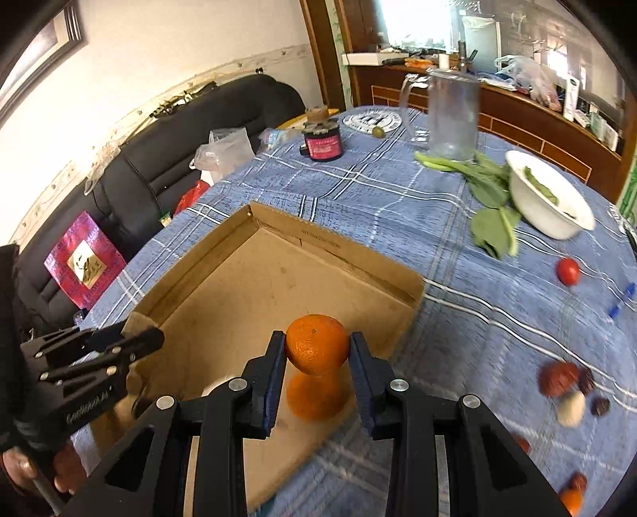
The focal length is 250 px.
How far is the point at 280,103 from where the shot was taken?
101.4 centimetres

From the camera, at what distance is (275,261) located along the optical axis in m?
0.248

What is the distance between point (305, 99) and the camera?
1193 mm

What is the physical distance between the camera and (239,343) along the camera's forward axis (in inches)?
7.78

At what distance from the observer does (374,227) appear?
241 mm

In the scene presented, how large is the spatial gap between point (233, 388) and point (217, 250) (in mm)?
208

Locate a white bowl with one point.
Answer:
[553,211]

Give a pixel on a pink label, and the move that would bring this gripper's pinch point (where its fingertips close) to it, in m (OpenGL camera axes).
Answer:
(323, 145), offset (0.012, 0.234, -0.209)

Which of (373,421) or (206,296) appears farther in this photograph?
(206,296)

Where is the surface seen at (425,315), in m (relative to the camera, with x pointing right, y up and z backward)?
(0.091, -0.033, -0.184)

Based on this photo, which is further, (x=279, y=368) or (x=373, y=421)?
(x=279, y=368)

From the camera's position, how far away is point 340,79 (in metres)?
1.091

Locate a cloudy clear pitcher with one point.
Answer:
(452, 115)

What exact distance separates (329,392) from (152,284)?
0.855 feet

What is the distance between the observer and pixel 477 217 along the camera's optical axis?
231 mm

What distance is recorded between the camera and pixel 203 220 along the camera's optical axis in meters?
0.317

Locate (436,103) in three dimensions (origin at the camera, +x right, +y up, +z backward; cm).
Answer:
(16.8, 23.8, -24.6)

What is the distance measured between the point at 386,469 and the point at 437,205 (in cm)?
26.7

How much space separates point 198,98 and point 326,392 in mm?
1271

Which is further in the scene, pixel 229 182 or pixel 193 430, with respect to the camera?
pixel 229 182
